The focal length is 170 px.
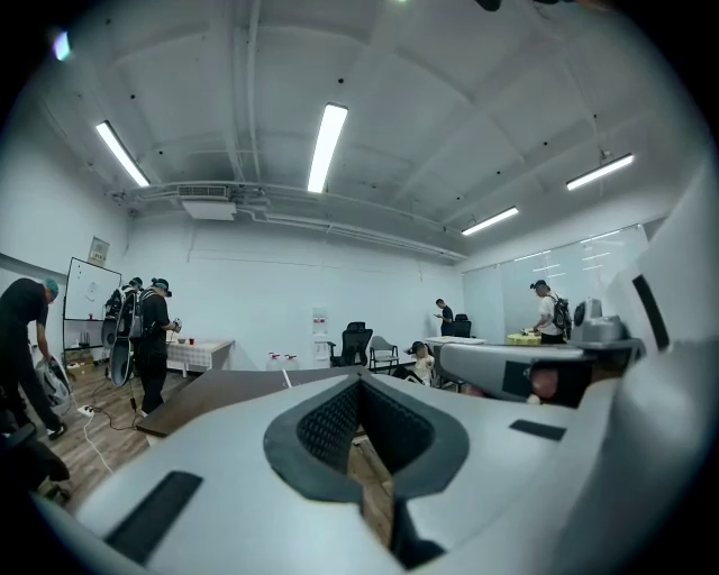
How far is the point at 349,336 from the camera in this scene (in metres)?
2.69

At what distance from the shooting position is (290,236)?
11.166 ft

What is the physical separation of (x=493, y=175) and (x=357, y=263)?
3637 millimetres

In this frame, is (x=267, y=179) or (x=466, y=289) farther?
(x=466, y=289)

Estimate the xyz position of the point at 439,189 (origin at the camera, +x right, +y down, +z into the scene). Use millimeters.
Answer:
(1833, -2311, 3357)

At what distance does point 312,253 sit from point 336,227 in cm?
76.3

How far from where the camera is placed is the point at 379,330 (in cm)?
380.0

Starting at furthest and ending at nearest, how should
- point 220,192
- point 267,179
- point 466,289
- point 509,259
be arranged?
point 466,289 → point 509,259 → point 267,179 → point 220,192

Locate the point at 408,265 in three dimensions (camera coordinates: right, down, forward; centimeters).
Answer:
(127.8, -63.7, 435.6)

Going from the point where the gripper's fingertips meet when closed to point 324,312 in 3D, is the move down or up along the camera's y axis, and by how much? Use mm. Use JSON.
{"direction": "down", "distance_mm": 417}

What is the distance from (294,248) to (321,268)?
71.8 cm

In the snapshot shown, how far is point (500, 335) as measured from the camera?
3.55 meters

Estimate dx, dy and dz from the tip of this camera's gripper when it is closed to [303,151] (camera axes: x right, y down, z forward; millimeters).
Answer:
(-945, -2384, 2197)

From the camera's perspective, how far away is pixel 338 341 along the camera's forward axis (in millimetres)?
3454

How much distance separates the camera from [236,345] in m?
2.75

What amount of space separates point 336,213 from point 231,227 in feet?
7.47

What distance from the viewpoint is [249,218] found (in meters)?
3.13

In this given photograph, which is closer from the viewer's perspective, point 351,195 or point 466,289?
point 351,195

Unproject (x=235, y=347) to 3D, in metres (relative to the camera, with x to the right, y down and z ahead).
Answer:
(-2.379, 1.110, 2.736)

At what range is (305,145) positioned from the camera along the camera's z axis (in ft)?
7.23

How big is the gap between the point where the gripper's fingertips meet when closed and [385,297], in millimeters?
3912

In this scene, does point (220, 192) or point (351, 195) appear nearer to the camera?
point (220, 192)

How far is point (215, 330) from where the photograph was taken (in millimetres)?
2627

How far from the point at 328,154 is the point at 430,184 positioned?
2.65 metres

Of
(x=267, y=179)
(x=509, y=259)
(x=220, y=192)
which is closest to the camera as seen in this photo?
(x=220, y=192)

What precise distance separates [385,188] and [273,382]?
3993 millimetres

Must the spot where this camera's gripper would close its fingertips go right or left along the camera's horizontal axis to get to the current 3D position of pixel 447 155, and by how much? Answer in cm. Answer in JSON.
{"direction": "right", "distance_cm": 161.1}
